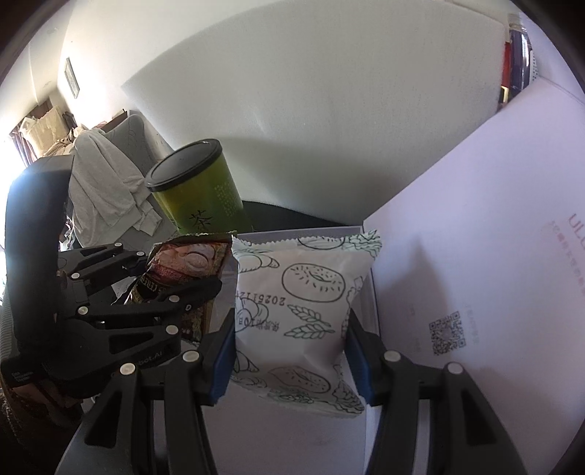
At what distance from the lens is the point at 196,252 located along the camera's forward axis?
0.155m

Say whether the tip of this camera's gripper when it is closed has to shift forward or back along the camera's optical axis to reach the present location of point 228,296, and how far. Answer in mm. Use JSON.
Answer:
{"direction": "forward", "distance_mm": 47}

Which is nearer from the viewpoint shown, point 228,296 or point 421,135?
point 421,135

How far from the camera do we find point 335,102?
0.136m

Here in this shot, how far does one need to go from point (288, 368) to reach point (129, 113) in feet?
3.839

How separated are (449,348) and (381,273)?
0.073 metres

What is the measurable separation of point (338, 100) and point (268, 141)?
81 millimetres

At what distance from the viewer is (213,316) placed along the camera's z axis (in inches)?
6.56

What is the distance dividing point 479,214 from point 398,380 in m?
0.099

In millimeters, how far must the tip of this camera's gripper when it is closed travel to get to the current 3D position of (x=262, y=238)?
91

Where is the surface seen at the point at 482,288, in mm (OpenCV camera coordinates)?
(93, 17, 78)

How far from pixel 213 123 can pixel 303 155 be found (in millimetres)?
98

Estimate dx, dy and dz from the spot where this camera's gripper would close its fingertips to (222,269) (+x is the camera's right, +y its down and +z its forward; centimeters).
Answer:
(-5.4, -2.3, 3.9)

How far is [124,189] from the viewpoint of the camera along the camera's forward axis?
600mm

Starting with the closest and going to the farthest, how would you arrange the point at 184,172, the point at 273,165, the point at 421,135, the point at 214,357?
the point at 214,357, the point at 421,135, the point at 184,172, the point at 273,165

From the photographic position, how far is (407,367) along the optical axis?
0.065 metres

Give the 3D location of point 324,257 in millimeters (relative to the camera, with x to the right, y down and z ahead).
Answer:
(16, 2, 104)

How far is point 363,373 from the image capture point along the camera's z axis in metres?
0.073

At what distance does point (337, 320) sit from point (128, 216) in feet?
2.699

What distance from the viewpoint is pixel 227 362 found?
0.082 meters

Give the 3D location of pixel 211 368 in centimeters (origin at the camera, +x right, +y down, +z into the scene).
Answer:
(-2.8, 4.1, 7.0)

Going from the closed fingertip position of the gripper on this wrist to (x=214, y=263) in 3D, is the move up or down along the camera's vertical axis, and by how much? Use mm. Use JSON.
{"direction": "up", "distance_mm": 28}

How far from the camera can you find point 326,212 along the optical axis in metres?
0.257

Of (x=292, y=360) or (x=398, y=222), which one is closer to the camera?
(x=292, y=360)

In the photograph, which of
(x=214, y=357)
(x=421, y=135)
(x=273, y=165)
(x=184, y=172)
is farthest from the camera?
(x=273, y=165)

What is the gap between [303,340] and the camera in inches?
3.25

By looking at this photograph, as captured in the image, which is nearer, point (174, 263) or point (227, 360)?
point (227, 360)
